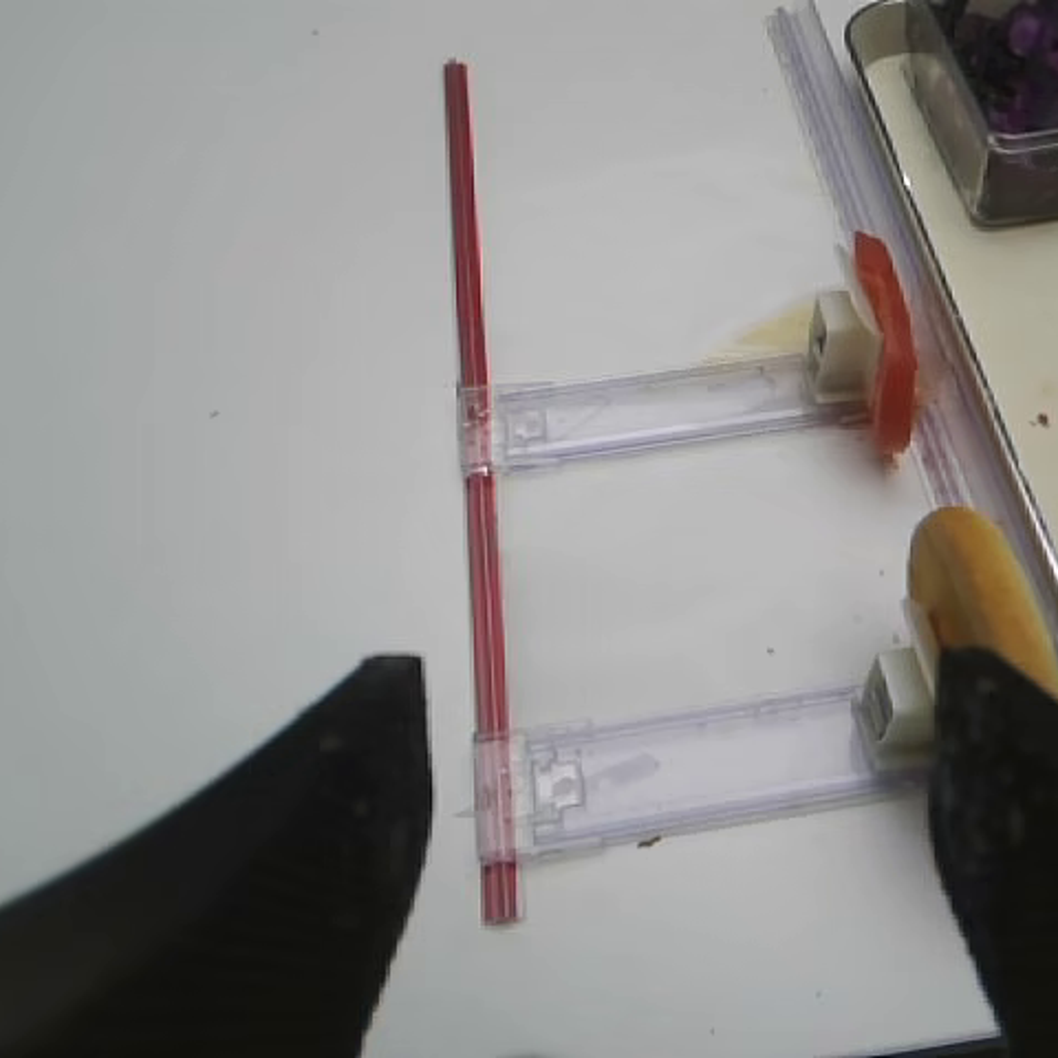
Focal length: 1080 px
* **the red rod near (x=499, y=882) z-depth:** 31.8 cm.
